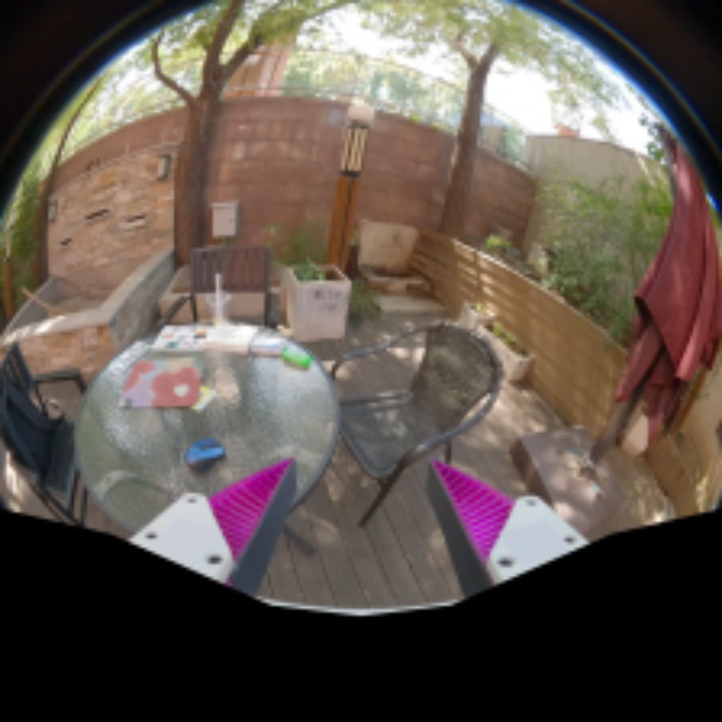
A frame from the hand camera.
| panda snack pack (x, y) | No panda snack pack in view |
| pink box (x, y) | Not in this picture |
| wooden fence position in the image | x=523, y=323 |
| less depth (the spot at x=124, y=330 vs the dark metal chair at x=443, y=391) | The dark metal chair at x=443, y=391 |
| white planter box pixel | x=317, y=304 |
